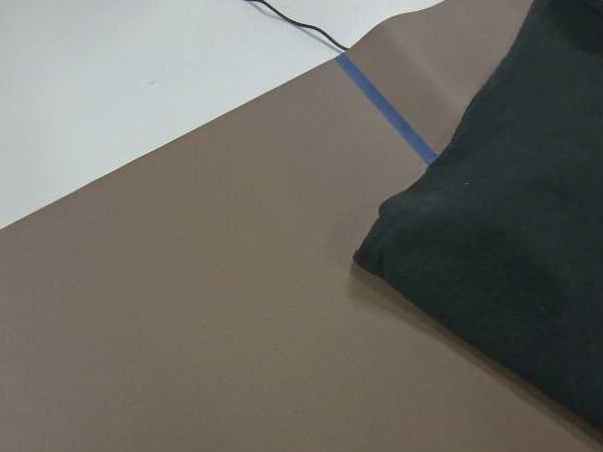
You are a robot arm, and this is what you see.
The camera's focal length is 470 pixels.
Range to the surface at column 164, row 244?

34.1 cm, roughly.

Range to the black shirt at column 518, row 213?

30.2 cm, roughly.

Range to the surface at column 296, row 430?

27.3 cm, roughly.

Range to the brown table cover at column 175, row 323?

31.2 cm, roughly.

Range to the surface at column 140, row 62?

58.8 cm, roughly.

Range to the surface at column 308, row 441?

26.9 cm, roughly.

